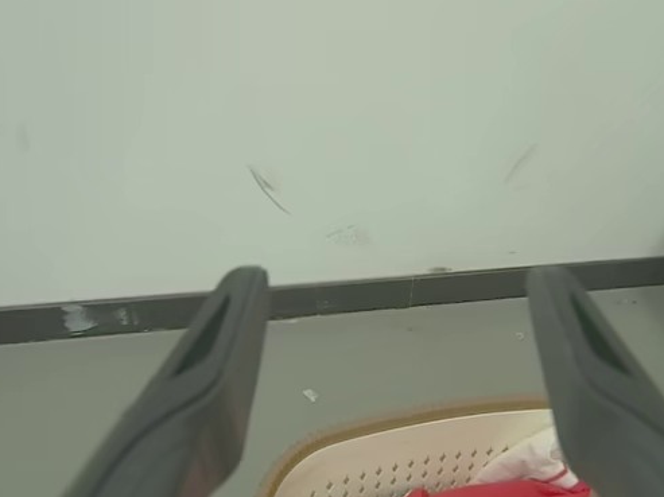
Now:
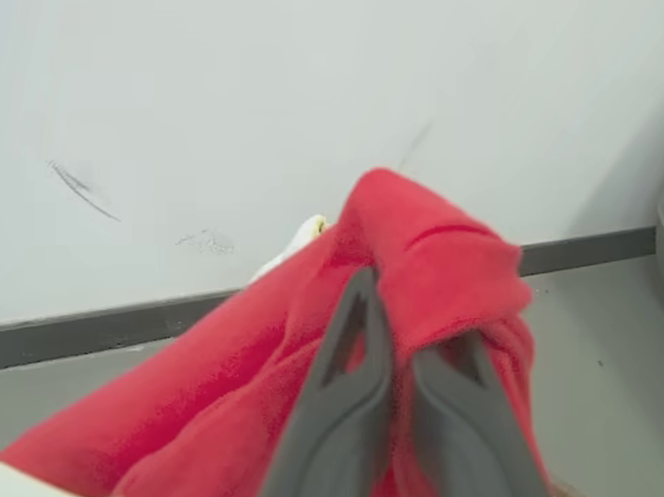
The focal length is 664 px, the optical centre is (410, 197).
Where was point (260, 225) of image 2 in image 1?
[393, 225]
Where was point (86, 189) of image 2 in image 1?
[270, 187]
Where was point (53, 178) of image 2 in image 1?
[248, 177]
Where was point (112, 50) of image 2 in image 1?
[299, 84]
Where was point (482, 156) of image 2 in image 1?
[576, 177]
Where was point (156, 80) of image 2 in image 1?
[327, 106]
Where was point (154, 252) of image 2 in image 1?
[312, 241]
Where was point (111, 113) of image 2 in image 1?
[293, 130]
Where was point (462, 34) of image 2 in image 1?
[557, 74]
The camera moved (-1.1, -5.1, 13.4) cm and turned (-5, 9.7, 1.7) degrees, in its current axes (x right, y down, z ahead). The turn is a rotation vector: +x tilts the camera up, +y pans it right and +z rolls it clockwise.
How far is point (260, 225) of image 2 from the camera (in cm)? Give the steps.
Match in image 1: (393, 225)
Lens distortion: small
Without the rotation = (393, 225) rotated by (5, -9.7, -1.7) degrees = (279, 169)
Parallax in y = 169 − 225 = -56 px
Pixels from centre = 169 − 197 = -28 px
Depth = (focal length × move down − pixels from centre × move ahead) / parallax = (664 × (-5.1) − (-28) × 13.4) / (-56) = (-3386.4 − (-375.2)) / (-56) = -3011.2 / (-56) = 53.8 cm
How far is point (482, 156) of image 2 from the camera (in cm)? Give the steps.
Match in image 1: (576, 177)
Lens distortion: small
Without the rotation = (576, 177) rotated by (5, -9.7, -1.7) degrees = (459, 117)
Parallax in y = 117 − 156 = -39 px
Pixels from centre = 117 − 197 = -80 px
Depth = (focal length × move down − pixels from centre × move ahead) / parallax = (664 × (-5.1) − (-80) × 13.4) / (-39) = (-3386.4 − (-1072)) / (-39) = -2314.4 / (-39) = 59.3 cm
